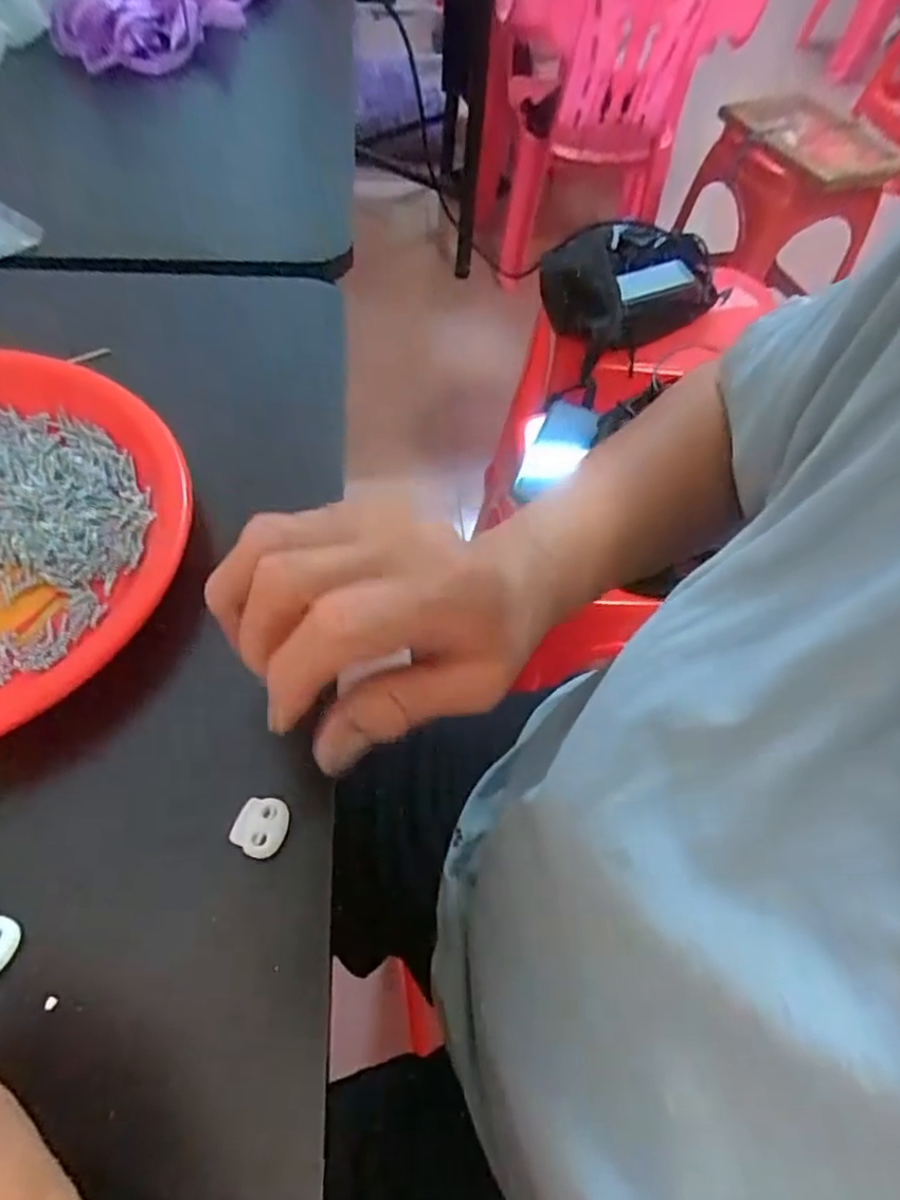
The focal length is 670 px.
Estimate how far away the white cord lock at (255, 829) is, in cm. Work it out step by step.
Opposite edges: (259, 797), (259, 861)
Actual size ~ 2.4 cm
Size in the image = 861 - 797 = 64 px
Distance from the camera = focal length * actual size / size in the image = 670 * 2.4 / 64 = 25.1 cm
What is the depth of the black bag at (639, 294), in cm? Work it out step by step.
Opposite edges: (552, 330), (703, 242)
Actual size ~ 23.3 cm
Size in the image = sqrt((703 - 552)**2 + (330 - 242)**2) = 175 px
Distance from the camera = focal length * actual size / size in the image = 670 * 23.3 / 175 = 89.2 cm
